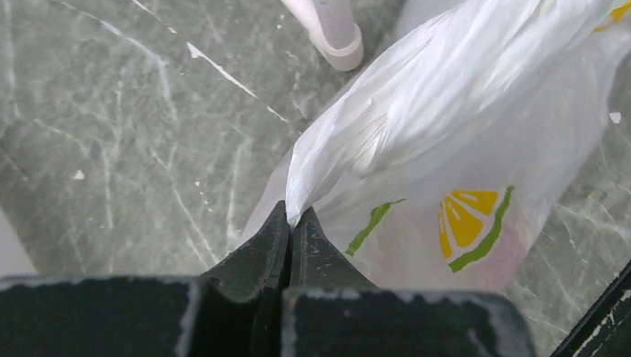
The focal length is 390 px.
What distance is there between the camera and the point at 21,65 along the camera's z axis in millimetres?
437

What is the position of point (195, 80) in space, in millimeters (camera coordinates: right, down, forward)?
(-121, -99, 392)

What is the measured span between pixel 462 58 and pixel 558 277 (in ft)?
0.840

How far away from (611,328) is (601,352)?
0.065ft

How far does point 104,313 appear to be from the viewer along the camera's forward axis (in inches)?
1.28

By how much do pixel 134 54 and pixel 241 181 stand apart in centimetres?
18.7

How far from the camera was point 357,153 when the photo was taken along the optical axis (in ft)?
0.453

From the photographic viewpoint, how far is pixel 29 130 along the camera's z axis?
425mm

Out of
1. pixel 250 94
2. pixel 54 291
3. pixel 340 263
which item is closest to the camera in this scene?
pixel 54 291

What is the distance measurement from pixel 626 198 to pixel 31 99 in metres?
0.585

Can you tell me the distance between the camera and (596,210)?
31.0 cm

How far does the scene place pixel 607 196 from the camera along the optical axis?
30.9cm

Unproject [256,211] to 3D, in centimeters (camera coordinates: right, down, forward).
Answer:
(-5.5, 3.0, 36.4)

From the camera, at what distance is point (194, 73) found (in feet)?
1.290

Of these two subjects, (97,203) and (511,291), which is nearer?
(511,291)

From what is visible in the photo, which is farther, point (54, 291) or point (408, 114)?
point (408, 114)

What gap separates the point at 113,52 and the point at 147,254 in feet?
0.723

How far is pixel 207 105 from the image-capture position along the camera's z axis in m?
0.386

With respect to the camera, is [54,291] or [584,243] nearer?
[54,291]

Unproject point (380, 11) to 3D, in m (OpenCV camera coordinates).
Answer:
(0.062, -0.157, 0.363)

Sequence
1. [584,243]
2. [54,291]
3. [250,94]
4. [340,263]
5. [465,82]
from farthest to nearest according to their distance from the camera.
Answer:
1. [250,94]
2. [584,243]
3. [465,82]
4. [340,263]
5. [54,291]

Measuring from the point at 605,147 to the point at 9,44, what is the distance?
0.618 m

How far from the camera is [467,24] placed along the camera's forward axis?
0.437ft
